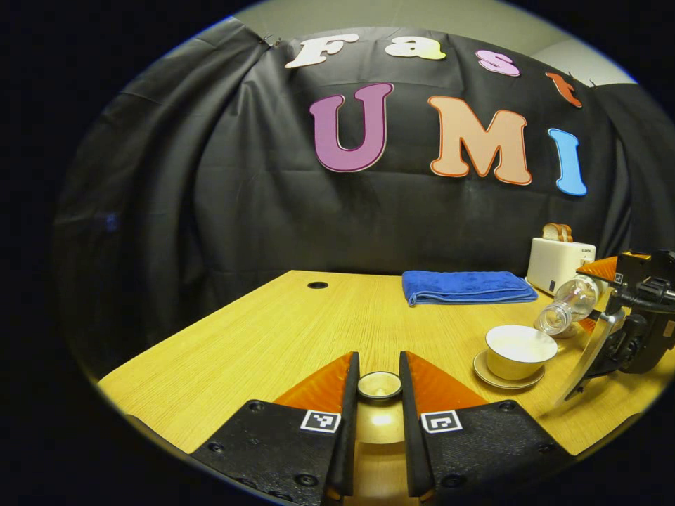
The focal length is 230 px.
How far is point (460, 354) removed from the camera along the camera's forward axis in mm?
242

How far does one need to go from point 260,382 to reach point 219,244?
1.751 ft

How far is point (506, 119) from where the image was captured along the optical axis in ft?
1.407

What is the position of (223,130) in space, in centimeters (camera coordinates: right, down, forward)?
(-39.0, -43.7, 55.2)

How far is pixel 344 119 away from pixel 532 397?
31.31 inches

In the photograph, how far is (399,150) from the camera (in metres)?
0.559

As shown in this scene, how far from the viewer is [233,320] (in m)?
0.366

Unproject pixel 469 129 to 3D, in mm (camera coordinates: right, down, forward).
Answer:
(358, -420, 479)

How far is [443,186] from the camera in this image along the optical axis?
0.550 metres

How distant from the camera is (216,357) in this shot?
245 mm

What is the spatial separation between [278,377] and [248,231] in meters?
0.540

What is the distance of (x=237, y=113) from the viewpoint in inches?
21.56

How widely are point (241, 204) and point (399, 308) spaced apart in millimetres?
550

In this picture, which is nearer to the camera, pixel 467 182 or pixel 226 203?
pixel 467 182

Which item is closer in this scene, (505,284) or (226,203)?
(505,284)

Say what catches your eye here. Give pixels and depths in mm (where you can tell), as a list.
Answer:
- water bottle (564, 309)
- small teacup lid (380, 385)
- wooden table (268, 337): 313 mm

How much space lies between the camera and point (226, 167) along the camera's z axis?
586 millimetres

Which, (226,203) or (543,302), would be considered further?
(226,203)
